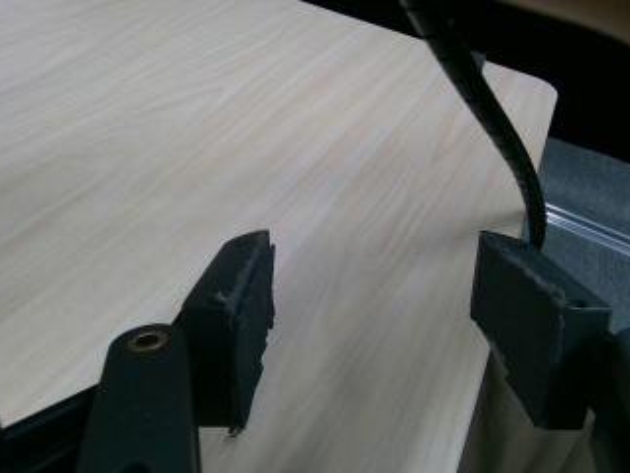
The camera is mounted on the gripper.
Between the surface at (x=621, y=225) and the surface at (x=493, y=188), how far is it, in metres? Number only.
1.203

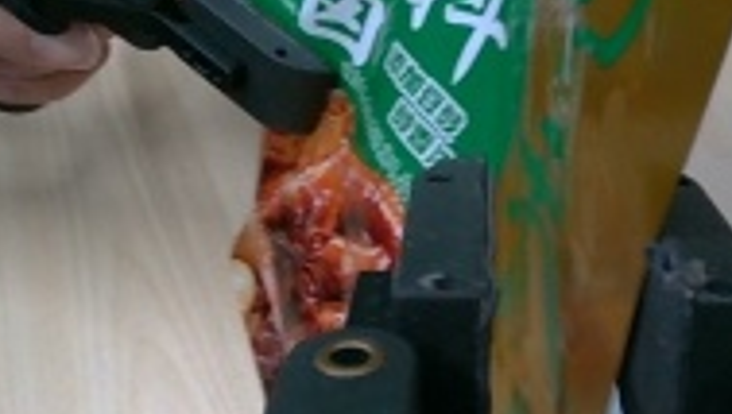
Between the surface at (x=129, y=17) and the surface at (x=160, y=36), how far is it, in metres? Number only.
0.008

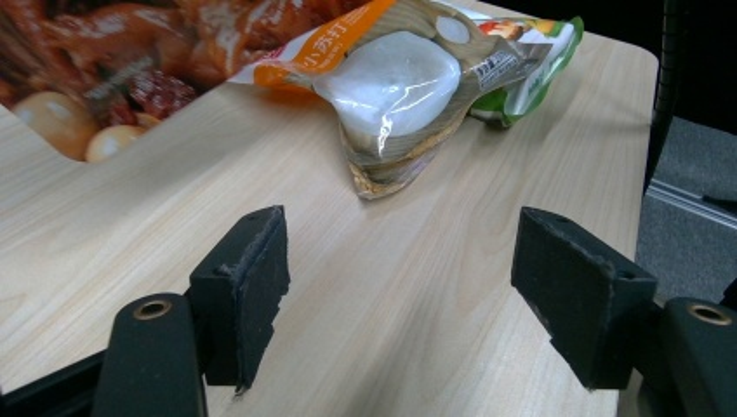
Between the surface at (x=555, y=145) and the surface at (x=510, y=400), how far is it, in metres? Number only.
0.175

